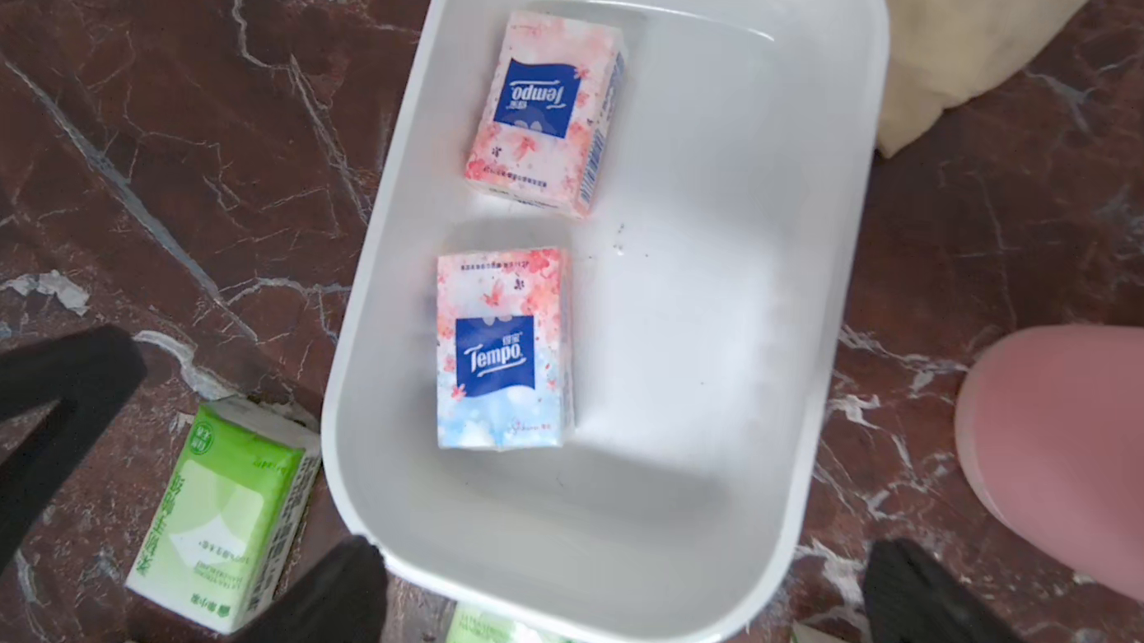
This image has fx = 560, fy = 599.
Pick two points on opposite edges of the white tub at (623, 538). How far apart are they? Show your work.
Actual size ~ 16.4 cm
Edge pixels: (377, 198), (841, 310)
Size in the image = sqrt((841 - 377)**2 + (310 - 198)**2) = 477 px
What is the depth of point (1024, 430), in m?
0.190
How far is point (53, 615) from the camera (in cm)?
26.1
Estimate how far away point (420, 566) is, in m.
0.186
